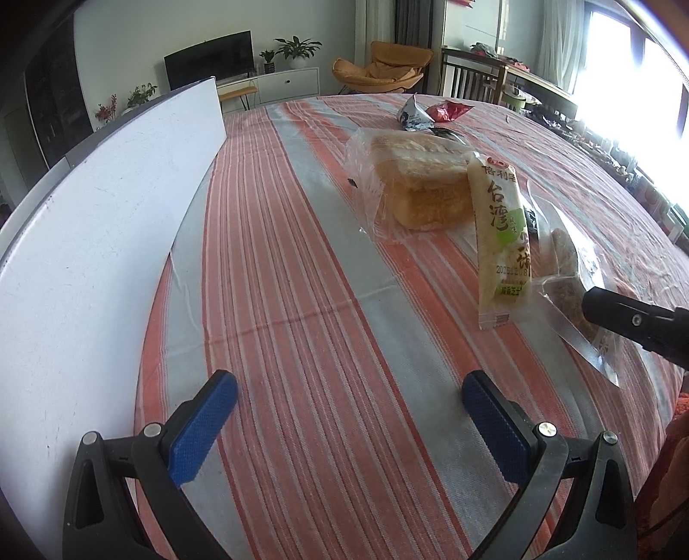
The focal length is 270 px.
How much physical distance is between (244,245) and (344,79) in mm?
1988

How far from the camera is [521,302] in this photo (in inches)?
4.54

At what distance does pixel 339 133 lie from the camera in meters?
0.28

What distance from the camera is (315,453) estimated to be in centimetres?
9.3

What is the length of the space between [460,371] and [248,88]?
8.861 ft

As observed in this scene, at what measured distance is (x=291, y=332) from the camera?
126mm

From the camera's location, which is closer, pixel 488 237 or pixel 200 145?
pixel 488 237

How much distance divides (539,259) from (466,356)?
0.11 meters

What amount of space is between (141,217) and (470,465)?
22.1 centimetres

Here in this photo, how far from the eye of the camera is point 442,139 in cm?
16.4

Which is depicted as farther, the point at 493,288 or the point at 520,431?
the point at 493,288

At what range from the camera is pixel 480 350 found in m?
0.12

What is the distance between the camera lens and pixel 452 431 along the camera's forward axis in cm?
9.7

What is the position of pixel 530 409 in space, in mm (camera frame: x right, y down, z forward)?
(89, 56, 98)

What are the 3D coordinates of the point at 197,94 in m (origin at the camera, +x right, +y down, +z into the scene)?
(-0.159, -0.213, 0.184)

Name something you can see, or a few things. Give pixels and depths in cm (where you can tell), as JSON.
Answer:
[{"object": "striped tablecloth", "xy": [301, 267], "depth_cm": 15.1}, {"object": "orange chair", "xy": [383, 71], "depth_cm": 152.4}, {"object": "white board", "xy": [98, 241]}, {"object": "television", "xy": [210, 58]}]

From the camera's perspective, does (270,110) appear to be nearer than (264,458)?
No

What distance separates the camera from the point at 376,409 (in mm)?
105
